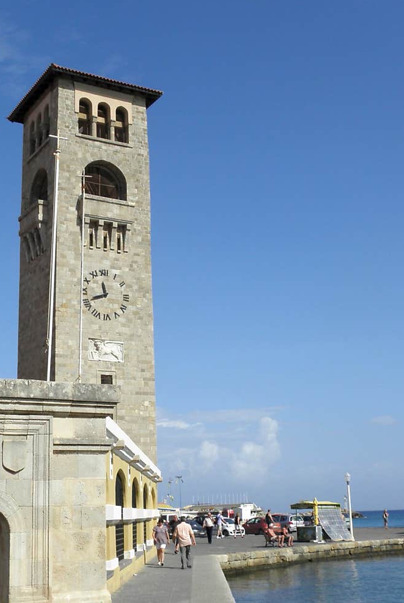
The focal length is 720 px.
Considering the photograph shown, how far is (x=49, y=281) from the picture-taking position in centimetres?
3644

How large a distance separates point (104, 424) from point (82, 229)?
2600cm

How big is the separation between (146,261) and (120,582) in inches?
948

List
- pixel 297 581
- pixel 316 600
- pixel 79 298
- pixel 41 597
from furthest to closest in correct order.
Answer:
pixel 79 298 → pixel 297 581 → pixel 316 600 → pixel 41 597

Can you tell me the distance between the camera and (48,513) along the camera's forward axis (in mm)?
10612

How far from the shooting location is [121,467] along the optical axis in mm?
18896

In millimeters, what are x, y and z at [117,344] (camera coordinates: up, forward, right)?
(-2190, 36470, -4285)

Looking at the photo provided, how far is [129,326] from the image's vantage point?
122 feet

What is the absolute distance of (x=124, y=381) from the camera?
119 feet

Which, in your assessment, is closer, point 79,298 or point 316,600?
point 316,600

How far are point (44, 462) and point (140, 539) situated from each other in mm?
16069

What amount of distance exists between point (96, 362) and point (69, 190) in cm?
908

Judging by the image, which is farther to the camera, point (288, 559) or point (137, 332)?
point (137, 332)

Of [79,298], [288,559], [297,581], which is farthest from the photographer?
[79,298]

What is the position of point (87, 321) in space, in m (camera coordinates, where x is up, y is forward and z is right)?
(-1.02, 35.77, -5.72)

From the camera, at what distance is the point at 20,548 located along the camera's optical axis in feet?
33.9

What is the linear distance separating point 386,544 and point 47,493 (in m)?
28.0

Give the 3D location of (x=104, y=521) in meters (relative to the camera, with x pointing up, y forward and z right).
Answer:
(-3.45, 11.12, -1.53)

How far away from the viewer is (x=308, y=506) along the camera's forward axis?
41.4 meters

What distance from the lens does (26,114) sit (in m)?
43.2

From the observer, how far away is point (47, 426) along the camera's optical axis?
10.9m

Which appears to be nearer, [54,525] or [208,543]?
[54,525]

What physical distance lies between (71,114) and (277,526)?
2413 cm
